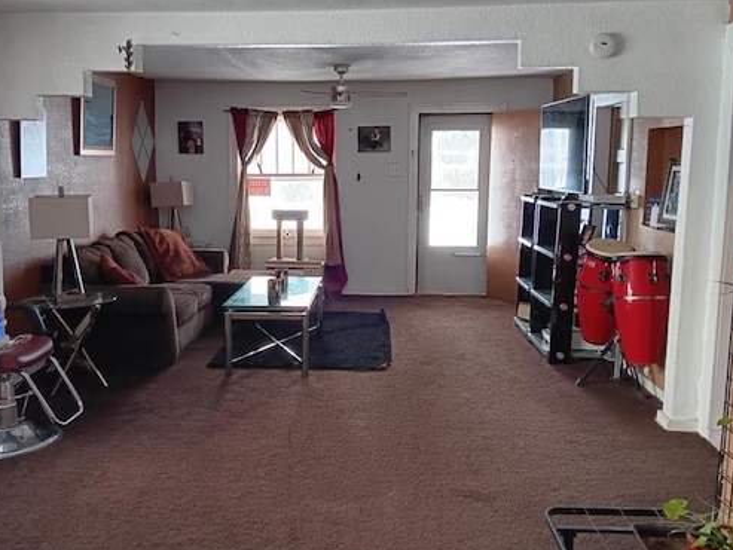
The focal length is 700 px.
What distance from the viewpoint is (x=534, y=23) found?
3539 mm

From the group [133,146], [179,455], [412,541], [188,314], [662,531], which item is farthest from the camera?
[133,146]

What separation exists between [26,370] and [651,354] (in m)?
3.45

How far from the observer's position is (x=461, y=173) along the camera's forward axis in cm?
750

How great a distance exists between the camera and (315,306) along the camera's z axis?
6.02 m

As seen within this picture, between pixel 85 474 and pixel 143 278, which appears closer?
pixel 85 474

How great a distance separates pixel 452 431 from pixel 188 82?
497 cm

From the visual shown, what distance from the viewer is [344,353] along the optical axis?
5232 millimetres

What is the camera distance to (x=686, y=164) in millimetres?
3680

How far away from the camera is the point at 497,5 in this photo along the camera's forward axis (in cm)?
350

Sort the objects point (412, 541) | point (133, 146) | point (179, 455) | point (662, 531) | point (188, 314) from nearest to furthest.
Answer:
point (662, 531)
point (412, 541)
point (179, 455)
point (188, 314)
point (133, 146)

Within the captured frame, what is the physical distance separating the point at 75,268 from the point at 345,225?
3.33 m

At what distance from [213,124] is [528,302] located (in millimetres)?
3678

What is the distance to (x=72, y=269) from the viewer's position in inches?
188

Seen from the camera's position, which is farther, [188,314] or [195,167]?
[195,167]

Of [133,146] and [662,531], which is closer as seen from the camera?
[662,531]

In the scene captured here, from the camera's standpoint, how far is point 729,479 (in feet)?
6.51

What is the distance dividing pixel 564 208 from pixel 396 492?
2608mm

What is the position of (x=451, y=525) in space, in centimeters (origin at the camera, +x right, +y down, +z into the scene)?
(33, 99, 281)

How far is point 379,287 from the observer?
755 cm

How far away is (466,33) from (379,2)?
0.49 metres

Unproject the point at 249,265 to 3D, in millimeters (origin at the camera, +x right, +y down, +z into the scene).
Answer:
(-1253, -104, 7351)

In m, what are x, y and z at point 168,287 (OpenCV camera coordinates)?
(-1.51, 0.10, 5.22)
